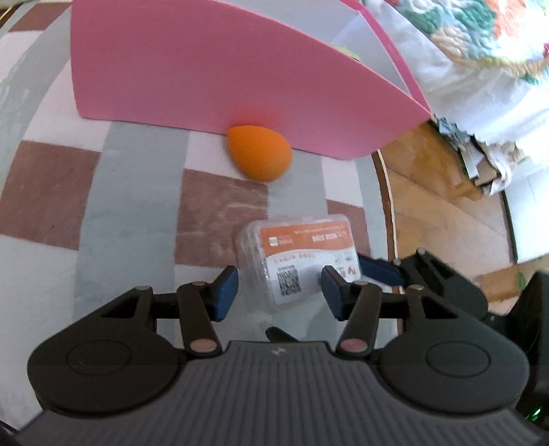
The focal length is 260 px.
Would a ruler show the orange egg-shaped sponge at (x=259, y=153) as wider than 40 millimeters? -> Yep
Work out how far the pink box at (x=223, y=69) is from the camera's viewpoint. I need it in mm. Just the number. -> 131
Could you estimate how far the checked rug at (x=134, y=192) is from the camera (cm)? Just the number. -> 14.5
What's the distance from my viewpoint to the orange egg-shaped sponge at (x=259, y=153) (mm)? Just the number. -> 182
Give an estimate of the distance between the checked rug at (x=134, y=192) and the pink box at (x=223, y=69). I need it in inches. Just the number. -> 3.7
